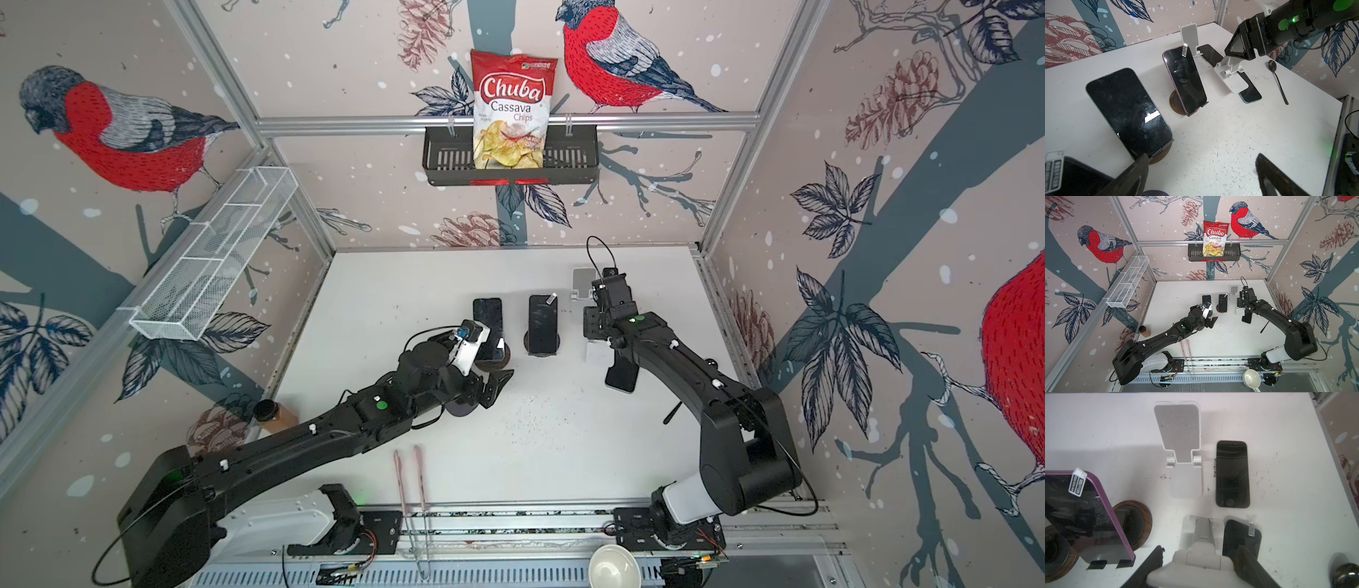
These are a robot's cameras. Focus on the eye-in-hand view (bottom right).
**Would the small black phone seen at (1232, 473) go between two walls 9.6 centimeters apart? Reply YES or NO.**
YES

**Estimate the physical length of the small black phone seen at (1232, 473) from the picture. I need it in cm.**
I'd say 14.8 centimeters.

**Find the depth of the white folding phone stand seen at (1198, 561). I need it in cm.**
7.8 centimeters.

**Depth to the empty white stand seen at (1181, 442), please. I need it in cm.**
It's roughly 18.2 centimeters from the lens.

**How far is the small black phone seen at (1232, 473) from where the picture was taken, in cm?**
The camera is 24.5 centimeters from the small black phone seen at (1232, 473).

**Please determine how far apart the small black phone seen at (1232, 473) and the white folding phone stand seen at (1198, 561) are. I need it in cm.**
About 19.8 centimeters, straight-line.

